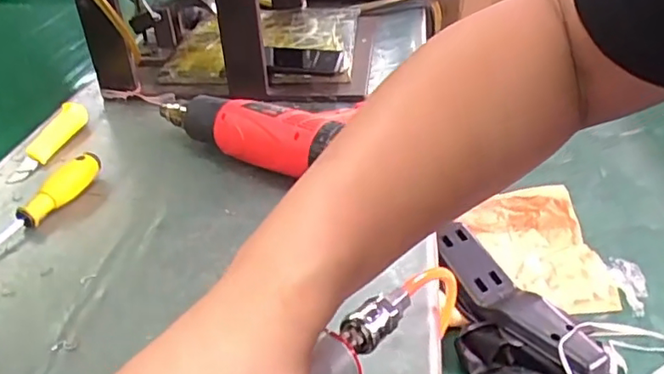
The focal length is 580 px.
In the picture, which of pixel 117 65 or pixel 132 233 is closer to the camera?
pixel 132 233

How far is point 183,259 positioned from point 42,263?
138mm

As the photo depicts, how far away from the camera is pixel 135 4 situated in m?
0.978

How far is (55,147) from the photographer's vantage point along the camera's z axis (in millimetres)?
754

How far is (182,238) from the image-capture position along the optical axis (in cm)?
59.1

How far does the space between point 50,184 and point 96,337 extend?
23.4 centimetres

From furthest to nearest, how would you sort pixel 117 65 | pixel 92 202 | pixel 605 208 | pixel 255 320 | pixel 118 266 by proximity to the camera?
pixel 605 208 > pixel 117 65 > pixel 92 202 > pixel 118 266 > pixel 255 320

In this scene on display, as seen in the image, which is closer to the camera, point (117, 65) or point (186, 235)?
point (186, 235)

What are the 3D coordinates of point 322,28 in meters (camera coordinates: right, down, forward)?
(-0.018, -0.279, 1.028)

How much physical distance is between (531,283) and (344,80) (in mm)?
992

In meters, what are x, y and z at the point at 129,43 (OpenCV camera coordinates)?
(-0.292, -0.206, 0.833)

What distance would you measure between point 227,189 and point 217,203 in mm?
27

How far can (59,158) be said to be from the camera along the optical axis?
73.1 cm

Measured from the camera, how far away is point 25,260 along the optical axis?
0.566 metres

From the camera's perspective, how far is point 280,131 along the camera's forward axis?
2.102 ft

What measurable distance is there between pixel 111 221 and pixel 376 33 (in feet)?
2.089

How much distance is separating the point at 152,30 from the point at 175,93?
0.223 metres

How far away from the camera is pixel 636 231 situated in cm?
183.3

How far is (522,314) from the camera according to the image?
142.7 centimetres

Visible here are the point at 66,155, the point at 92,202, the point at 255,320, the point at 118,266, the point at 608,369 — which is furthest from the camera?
the point at 608,369

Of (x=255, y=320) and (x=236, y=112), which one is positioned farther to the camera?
(x=236, y=112)

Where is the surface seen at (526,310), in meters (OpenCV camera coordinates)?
(0.478, 0.303, 1.439)

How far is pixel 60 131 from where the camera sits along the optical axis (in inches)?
30.75
